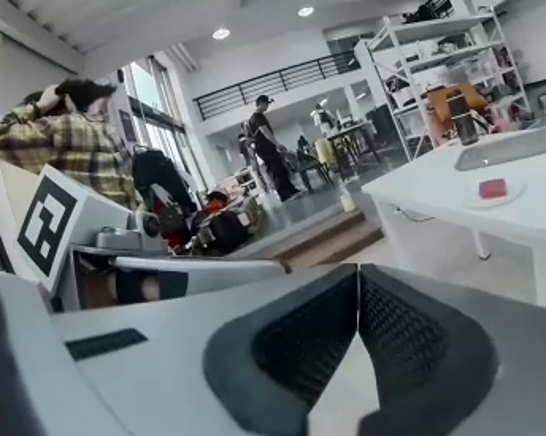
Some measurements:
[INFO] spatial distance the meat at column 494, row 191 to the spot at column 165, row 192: 3.40 meters.
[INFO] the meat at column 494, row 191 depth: 0.37 meters.
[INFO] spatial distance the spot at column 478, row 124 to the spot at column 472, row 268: 1.32 meters.
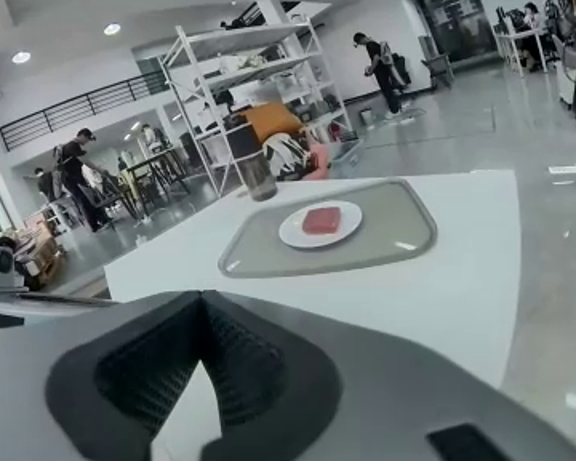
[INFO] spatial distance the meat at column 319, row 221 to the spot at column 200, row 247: 0.29 meters.
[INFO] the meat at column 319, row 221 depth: 0.46 meters.
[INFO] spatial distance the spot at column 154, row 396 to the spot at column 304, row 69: 3.73 meters.
